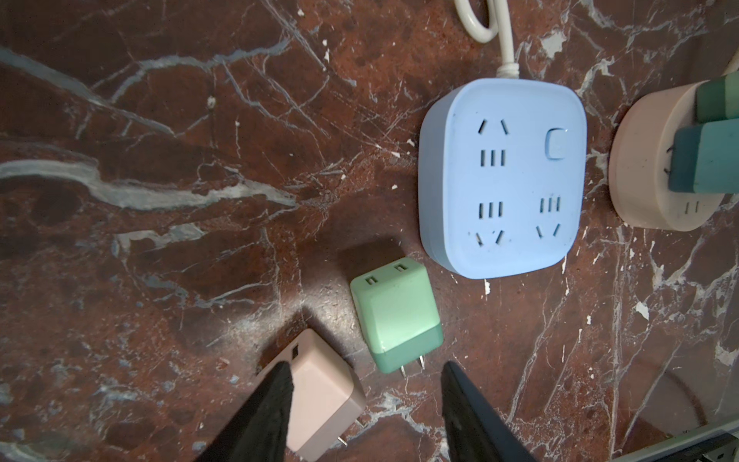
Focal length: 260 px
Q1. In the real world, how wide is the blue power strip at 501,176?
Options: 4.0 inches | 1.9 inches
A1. 4.0 inches

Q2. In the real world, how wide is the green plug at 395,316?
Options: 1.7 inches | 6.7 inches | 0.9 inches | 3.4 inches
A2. 1.7 inches

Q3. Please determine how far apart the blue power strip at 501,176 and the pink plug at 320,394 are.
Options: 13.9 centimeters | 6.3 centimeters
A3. 13.9 centimeters

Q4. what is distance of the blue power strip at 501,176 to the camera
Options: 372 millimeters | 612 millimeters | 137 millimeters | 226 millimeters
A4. 137 millimeters

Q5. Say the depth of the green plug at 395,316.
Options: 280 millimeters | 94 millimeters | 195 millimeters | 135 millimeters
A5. 135 millimeters

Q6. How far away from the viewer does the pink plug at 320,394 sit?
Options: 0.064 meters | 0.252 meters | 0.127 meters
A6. 0.127 meters

